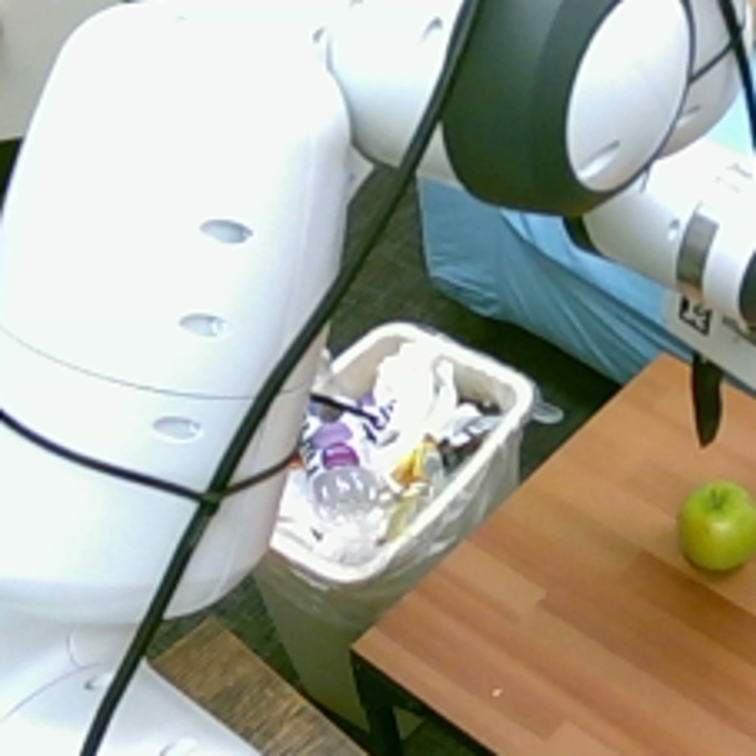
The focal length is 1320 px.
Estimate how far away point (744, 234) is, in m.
0.79
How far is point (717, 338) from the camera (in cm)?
101.0
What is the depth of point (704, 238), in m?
0.80
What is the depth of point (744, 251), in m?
0.79
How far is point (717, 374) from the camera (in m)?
1.04
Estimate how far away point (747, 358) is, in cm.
99.5
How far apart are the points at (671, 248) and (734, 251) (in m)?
0.04
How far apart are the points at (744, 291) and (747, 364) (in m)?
0.21
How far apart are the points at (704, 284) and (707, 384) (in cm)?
25.9
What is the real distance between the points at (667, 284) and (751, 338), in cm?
17.0
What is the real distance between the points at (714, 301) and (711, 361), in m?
0.23
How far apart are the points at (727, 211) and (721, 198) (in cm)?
1.0
